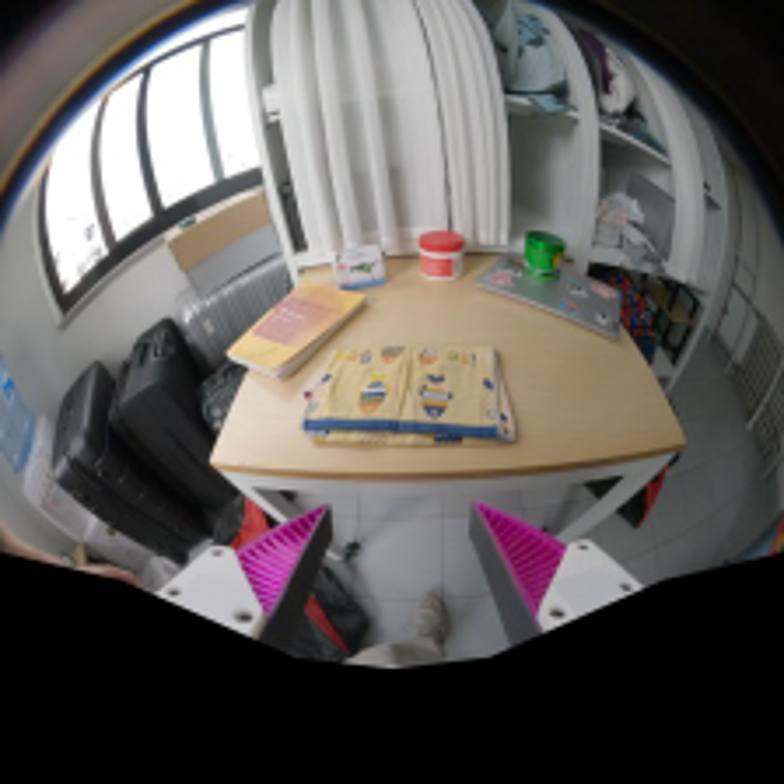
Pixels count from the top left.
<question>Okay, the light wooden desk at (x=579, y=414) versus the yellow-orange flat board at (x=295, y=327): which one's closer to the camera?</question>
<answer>the light wooden desk</answer>
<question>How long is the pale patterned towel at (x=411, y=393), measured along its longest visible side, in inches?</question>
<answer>10.9 inches</answer>
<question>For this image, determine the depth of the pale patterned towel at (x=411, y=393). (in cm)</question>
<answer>40.8 centimeters</answer>
